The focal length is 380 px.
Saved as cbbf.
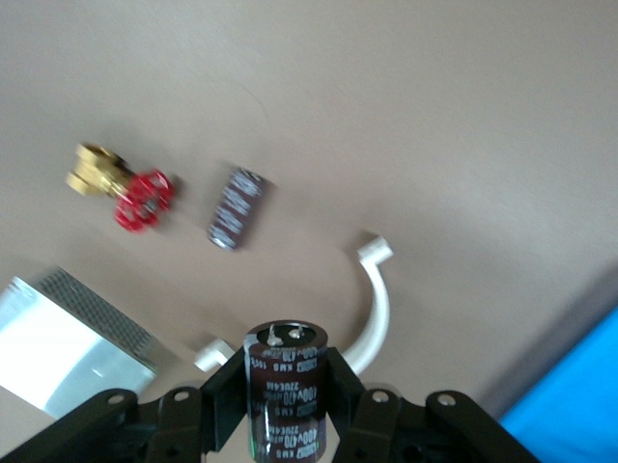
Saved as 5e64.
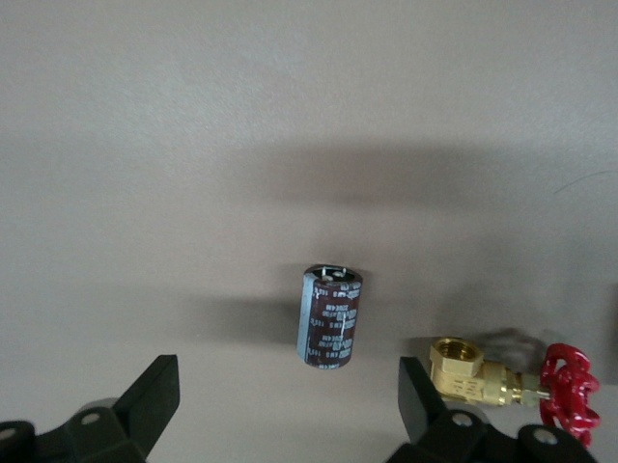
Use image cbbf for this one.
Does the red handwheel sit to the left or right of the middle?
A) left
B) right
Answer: A
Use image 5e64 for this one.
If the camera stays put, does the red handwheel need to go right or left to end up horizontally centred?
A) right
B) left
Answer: B
